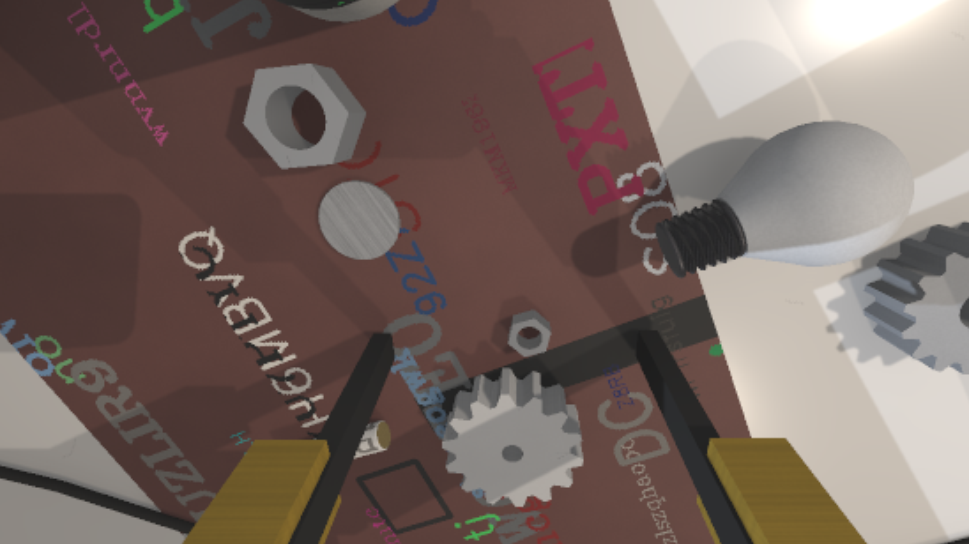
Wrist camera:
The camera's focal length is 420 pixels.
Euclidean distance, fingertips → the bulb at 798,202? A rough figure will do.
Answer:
9 centimeters
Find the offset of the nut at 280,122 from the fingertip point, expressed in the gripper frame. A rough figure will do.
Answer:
left 7 centimeters / up 7 centimeters / forward 0 centimeters
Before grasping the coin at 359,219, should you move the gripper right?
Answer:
no
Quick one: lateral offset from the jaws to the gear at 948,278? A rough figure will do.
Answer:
right 12 centimeters
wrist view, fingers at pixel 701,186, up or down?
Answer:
up
